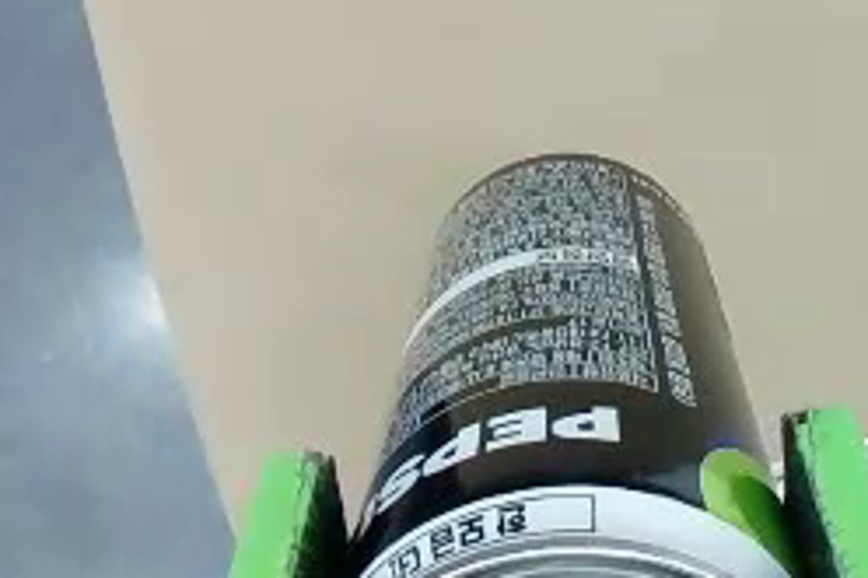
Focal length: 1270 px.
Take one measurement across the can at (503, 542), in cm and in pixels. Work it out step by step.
Actual size: about 4.6 cm
Endpoints: (352, 572), (771, 491)
Size in pixels = sqrt((771 - 352)^2 + (572 - 491)^2) = 427 px
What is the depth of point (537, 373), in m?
0.149
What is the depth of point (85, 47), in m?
1.524
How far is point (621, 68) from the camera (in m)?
0.552
